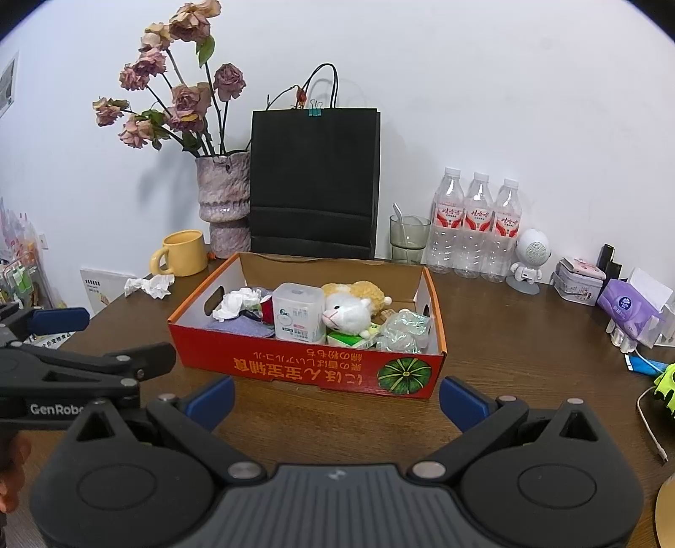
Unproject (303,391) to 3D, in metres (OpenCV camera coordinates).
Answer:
(-0.043, 0.105, 0.361)

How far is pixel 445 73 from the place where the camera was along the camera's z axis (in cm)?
48.2

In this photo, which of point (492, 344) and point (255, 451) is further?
point (492, 344)

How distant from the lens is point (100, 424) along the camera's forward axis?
67 millimetres

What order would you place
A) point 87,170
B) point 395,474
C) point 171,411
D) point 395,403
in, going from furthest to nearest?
1. point 87,170
2. point 395,403
3. point 171,411
4. point 395,474

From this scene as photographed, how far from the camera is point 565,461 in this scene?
0.158 feet

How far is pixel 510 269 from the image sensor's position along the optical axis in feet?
2.069

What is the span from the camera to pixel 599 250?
0.565 meters

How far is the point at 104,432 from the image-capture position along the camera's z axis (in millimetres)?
68

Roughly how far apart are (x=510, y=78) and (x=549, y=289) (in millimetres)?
482

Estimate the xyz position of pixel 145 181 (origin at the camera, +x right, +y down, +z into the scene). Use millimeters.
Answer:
(-586, -367, 763)

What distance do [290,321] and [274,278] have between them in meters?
0.183

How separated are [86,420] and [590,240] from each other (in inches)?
33.83

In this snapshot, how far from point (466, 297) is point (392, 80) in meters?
0.471

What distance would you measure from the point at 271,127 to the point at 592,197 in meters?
0.718

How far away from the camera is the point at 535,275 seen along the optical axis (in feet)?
1.956

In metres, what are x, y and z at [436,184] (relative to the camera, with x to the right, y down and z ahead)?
(0.206, -0.254, 0.614)

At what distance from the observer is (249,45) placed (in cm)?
52.2

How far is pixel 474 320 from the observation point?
0.507 metres

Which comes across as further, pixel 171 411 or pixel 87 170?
pixel 87 170

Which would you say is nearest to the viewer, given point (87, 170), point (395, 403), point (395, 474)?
point (395, 474)

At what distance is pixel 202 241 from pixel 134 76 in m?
0.411

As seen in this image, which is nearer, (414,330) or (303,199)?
(414,330)
